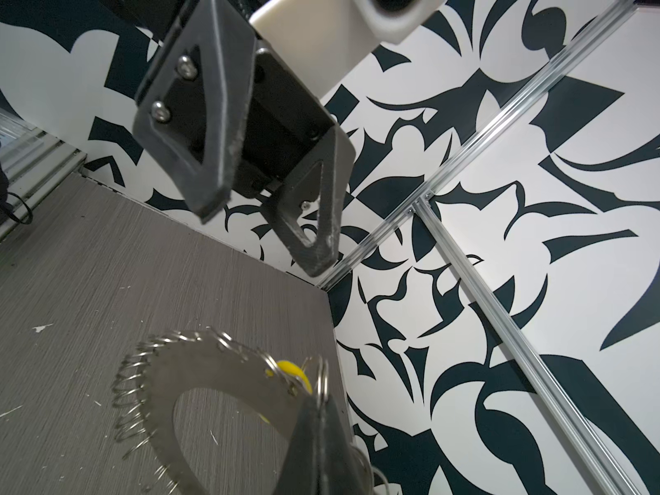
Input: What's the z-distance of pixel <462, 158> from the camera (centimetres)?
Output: 75.3 cm
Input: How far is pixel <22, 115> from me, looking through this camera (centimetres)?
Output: 54.1 cm
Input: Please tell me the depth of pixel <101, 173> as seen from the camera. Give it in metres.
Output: 0.636 m
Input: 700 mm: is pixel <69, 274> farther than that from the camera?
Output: no
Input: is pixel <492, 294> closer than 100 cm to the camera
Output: yes
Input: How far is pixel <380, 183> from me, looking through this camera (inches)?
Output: 30.9 in
